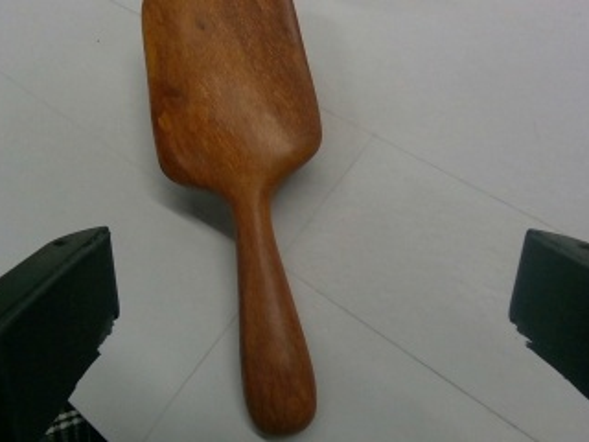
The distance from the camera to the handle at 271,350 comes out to 16.3cm.
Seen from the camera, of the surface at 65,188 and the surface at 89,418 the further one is the surface at 65,188.
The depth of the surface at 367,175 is 21.9cm.
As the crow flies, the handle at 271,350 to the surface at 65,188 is 15.4cm.
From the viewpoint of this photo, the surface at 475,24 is 26.0cm away.
